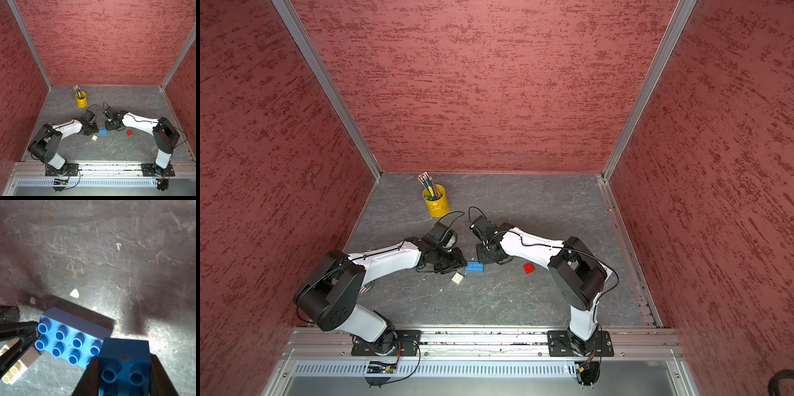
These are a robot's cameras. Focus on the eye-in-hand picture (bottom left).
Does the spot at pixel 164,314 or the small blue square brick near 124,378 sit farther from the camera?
the spot at pixel 164,314

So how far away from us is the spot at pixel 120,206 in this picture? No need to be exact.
11 centimeters

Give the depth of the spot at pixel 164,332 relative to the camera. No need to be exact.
13 centimeters

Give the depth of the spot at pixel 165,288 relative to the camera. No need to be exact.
12 centimeters

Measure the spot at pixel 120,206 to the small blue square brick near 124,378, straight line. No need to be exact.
11 centimeters

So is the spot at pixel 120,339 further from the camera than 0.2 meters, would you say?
nope

